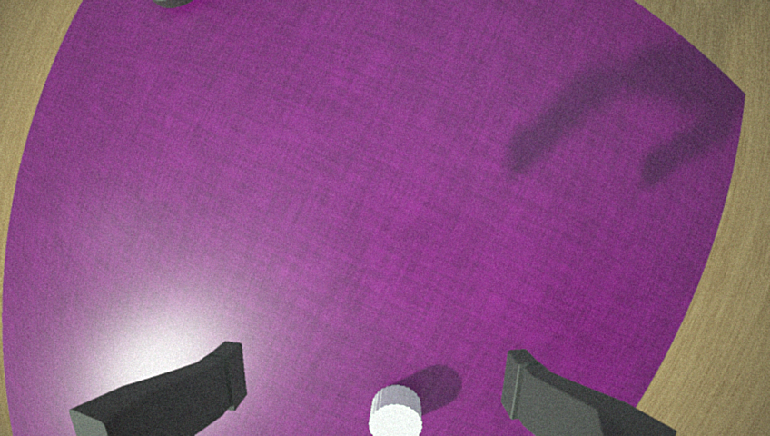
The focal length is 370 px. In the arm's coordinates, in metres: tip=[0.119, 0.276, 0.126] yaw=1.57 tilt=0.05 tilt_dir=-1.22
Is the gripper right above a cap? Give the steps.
Cap: pixel (396, 412)
Spot straight below the gripper: (387, 296)
Gap right in the image ≈ 0.010 m
Gap up in the image ≈ -0.083 m
Image right, in the arm's axes = (cos(yaw), sin(yaw)) = (cos(1.57), sin(1.57)) = (0.001, 1.000)
Image up, in the arm's axes = (-sin(yaw), cos(yaw)) = (-1.000, 0.001)
Move = gap right × image right + gap up × image up = 0.010 × (0.001, 1.000) + (-0.083) × (-1.000, 0.001) = (0.083, 0.010) m
Target = tip + move = (0.119, 0.276) + (0.083, 0.010) = (0.202, 0.286) m
Length of the move = √(0.083² + 0.010²) = 0.084 m
Lined up (within 0.02 m)? 0.084 ≥ 0.02, so no
